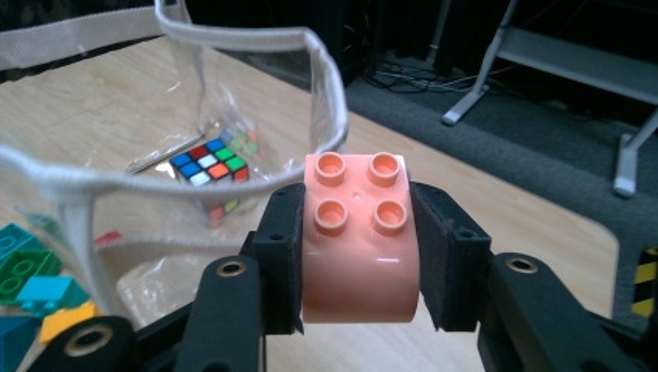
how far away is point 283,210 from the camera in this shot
Roughly 8.4 cm
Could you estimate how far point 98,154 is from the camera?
Roughly 41.1 cm
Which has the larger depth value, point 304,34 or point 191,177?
Point 191,177
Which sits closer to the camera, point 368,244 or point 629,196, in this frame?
Point 368,244
